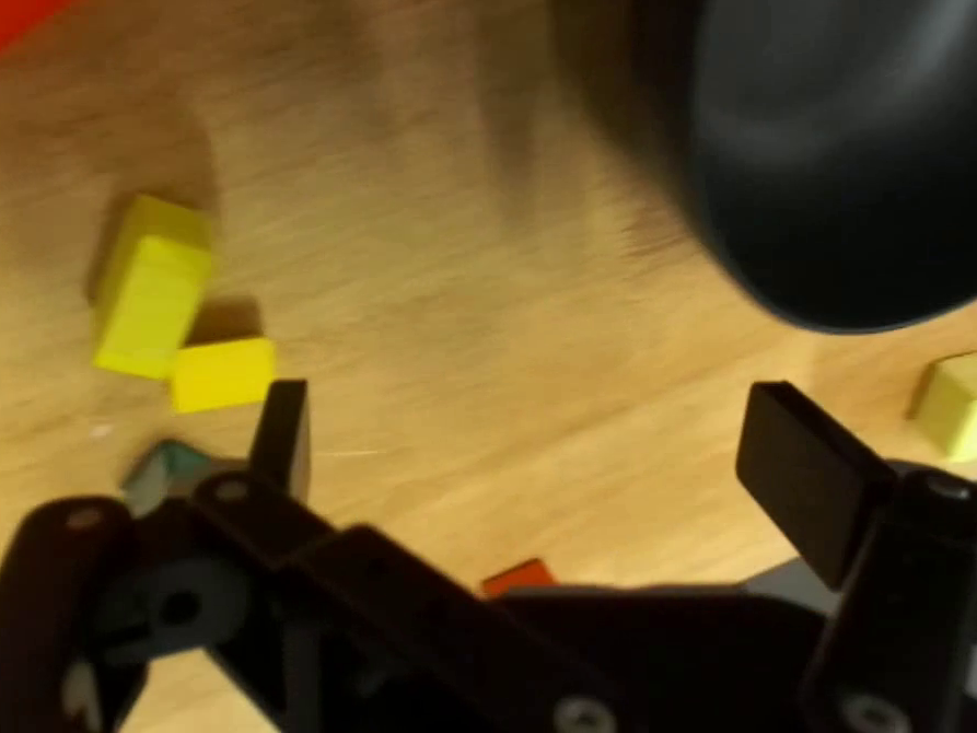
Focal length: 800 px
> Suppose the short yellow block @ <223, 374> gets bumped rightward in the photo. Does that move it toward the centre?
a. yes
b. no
a
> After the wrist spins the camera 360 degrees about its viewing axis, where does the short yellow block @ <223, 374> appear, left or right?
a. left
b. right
a
